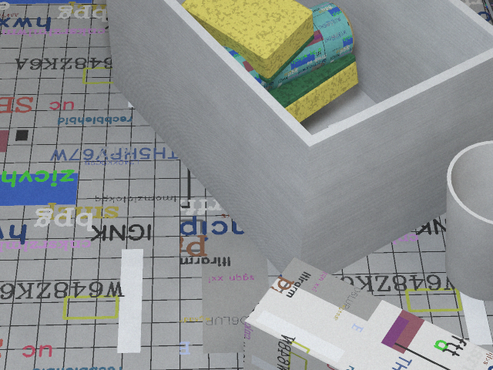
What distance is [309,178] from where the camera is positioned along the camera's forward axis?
33.72 inches

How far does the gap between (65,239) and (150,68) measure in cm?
16.6

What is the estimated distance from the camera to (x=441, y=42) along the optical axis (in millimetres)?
978

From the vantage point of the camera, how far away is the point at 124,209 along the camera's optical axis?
1.014 m

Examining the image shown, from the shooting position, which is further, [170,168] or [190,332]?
[170,168]

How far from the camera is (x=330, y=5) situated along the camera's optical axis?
1026 mm

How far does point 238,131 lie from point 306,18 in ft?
0.397

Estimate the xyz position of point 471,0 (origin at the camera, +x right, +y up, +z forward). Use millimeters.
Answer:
(233, 191, 1217)

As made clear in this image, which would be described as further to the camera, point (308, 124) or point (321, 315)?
point (308, 124)

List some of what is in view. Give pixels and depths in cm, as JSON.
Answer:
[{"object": "sponge", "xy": [257, 30], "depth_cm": 96.6}]

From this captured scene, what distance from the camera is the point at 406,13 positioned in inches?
39.47

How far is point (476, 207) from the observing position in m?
0.966

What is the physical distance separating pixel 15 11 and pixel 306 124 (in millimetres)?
333

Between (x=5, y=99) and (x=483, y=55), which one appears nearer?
(x=483, y=55)

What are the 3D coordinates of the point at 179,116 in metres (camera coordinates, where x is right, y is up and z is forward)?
(-0.058, 0.060, 1.013)

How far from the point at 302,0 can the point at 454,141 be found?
0.268 metres

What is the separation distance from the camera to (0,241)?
988 millimetres

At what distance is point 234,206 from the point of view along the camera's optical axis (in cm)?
99.3
